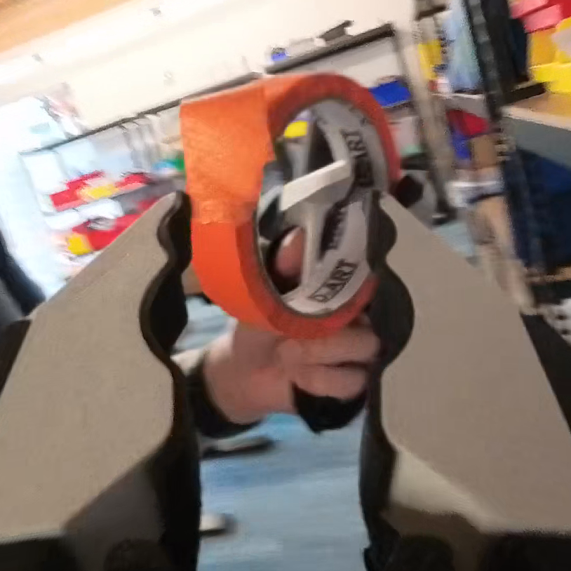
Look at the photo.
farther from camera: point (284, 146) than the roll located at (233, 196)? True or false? true
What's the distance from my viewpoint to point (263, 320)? ~191 mm
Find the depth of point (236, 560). ~1912 mm
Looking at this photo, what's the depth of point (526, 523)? ~65 mm
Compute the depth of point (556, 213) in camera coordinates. ~1521 mm
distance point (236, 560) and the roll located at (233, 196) ~1973 mm
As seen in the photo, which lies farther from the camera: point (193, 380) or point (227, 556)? point (227, 556)
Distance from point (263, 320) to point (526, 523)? ~132 mm
